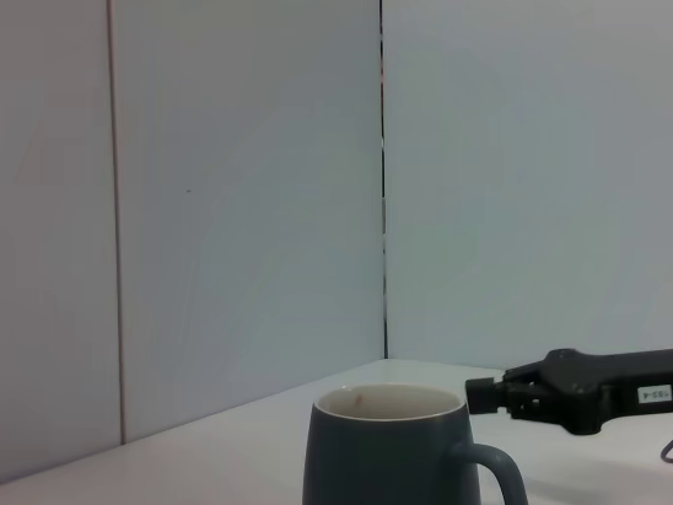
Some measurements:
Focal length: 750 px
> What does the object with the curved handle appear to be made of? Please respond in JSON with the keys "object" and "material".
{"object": "mug", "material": "ceramic"}
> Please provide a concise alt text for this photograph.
A dark mug with a pale interior stands on a white surface beside a black mechanical device, with plain pale panels behind.
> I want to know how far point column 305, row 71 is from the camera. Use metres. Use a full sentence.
Point column 305, row 71 appears at a camera distance of 0.795 m.
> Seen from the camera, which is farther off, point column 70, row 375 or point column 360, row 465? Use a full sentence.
Between point column 70, row 375 and point column 360, row 465, the more distant from the lens is point column 70, row 375.
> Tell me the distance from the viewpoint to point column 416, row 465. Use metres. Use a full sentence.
Measured from the camera, point column 416, row 465 is 0.325 m away.
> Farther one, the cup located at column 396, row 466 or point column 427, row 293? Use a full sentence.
Of the cup located at column 396, row 466 and point column 427, row 293, the one with the larger depth is point column 427, row 293.
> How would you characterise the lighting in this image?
The lighting is soft and diffuse, without harsh shadows.
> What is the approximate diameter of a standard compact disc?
About 12 centimetres
